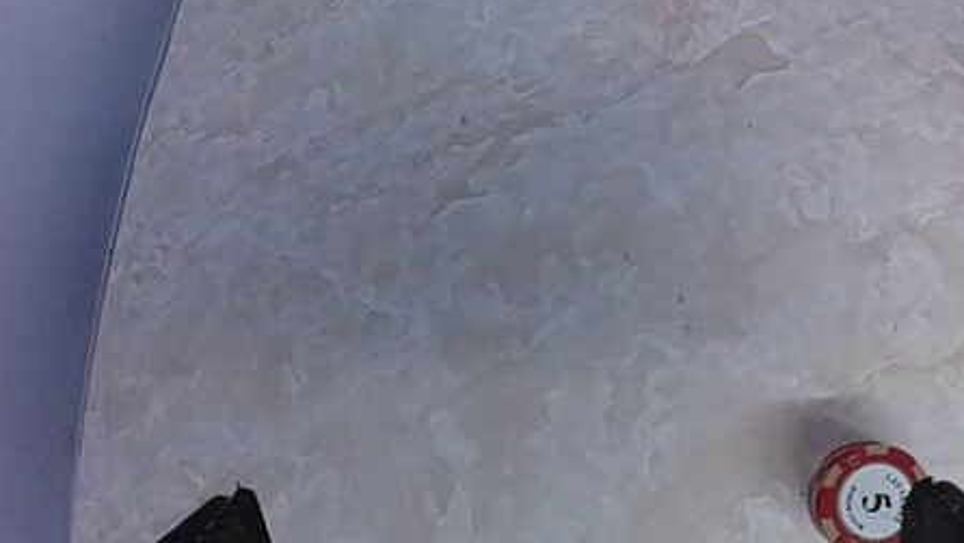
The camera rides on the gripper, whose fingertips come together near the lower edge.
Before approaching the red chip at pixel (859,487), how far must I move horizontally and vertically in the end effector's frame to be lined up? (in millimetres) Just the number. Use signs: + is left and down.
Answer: (-96, 111)
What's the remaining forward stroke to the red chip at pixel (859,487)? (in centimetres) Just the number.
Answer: 9.4
